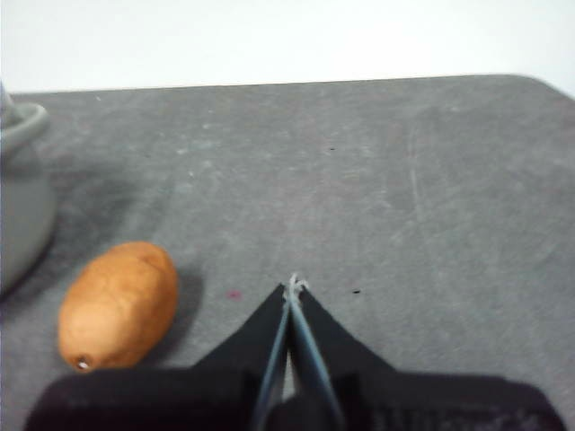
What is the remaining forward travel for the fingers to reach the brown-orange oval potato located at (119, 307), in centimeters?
7.2 cm

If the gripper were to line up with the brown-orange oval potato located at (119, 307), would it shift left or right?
Left

